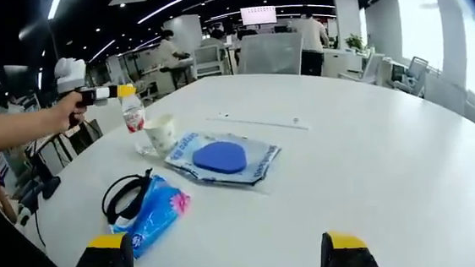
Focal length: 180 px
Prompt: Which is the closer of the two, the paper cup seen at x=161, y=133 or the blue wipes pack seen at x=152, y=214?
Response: The blue wipes pack

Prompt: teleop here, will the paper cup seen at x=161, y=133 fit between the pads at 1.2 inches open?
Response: Nope

